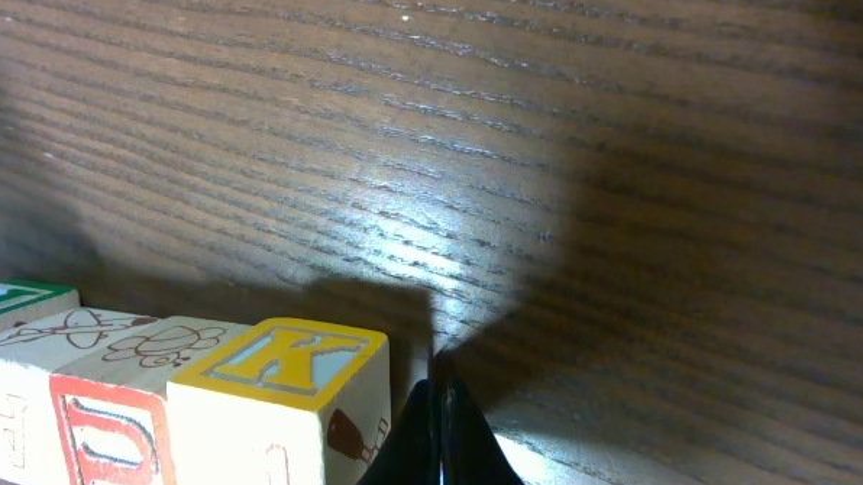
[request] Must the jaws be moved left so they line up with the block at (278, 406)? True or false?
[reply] true
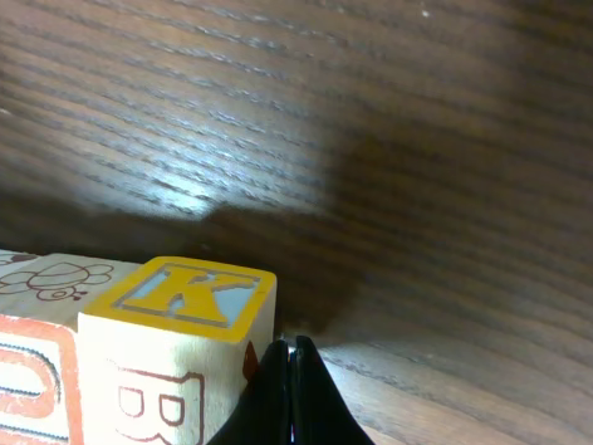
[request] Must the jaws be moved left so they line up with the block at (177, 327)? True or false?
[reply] true
